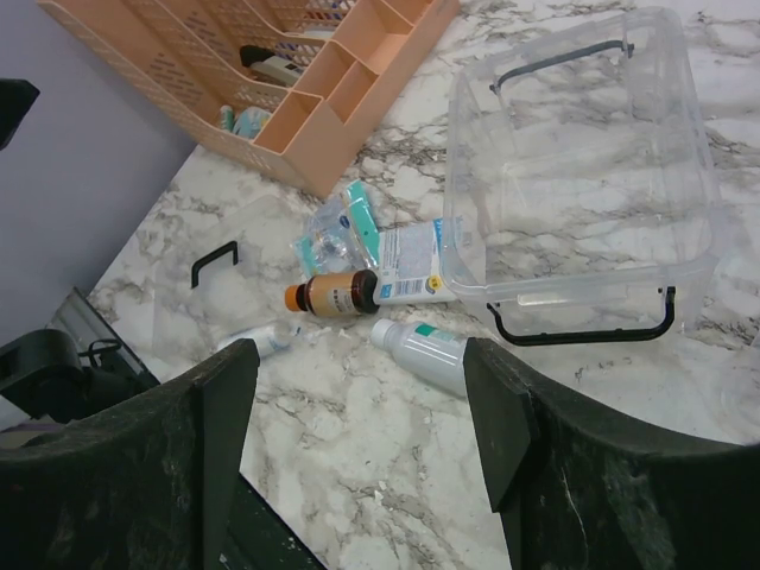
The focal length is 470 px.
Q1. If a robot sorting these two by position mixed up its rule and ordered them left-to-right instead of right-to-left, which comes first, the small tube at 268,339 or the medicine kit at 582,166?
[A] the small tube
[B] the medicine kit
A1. [A] the small tube

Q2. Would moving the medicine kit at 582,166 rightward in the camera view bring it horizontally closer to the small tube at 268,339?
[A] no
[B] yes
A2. [A] no

